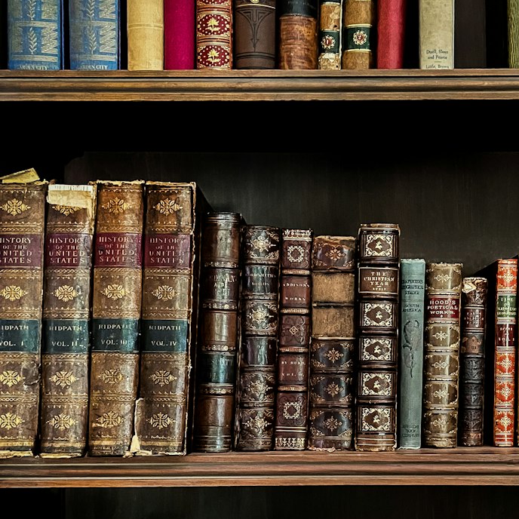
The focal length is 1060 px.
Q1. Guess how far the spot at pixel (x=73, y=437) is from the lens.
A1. 958 millimeters

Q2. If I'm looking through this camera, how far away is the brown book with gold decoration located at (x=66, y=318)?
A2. 963 millimeters

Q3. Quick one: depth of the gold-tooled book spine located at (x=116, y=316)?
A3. 962 millimeters

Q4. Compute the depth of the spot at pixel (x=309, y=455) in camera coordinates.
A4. 973 millimeters

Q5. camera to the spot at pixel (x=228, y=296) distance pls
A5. 990 millimeters

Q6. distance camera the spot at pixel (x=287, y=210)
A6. 1195 millimeters

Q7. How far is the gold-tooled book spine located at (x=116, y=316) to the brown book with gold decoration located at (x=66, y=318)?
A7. 46 millimeters

